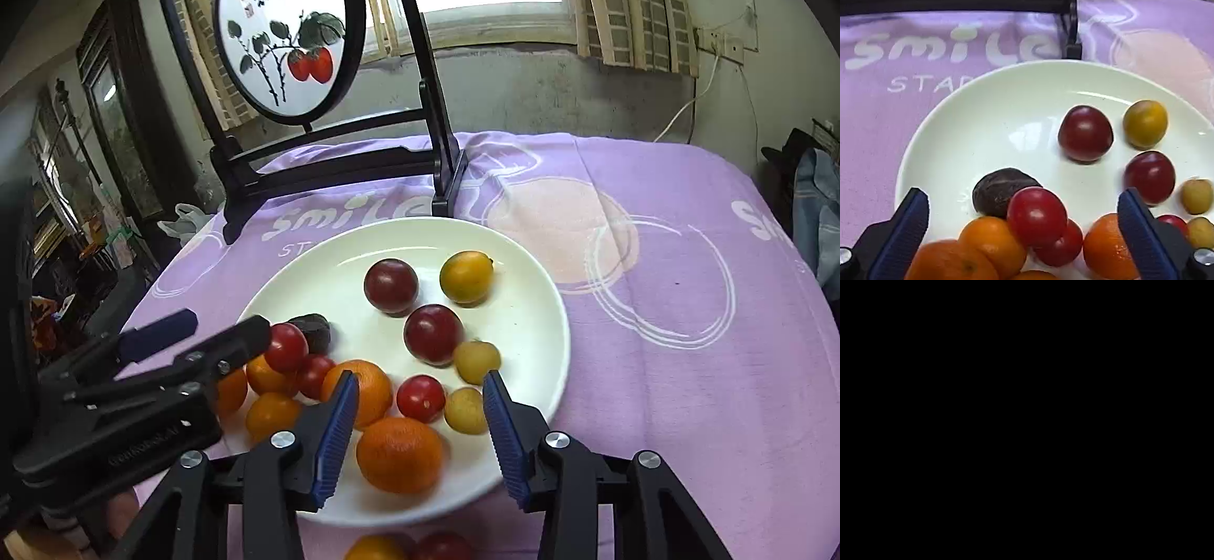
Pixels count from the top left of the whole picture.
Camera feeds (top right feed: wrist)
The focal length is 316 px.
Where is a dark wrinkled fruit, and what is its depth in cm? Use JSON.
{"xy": [1001, 189], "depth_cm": 18.3}
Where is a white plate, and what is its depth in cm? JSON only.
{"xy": [974, 103], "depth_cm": 25.1}
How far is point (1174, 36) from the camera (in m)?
0.375
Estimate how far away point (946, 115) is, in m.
0.234
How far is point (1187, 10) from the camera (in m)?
0.436
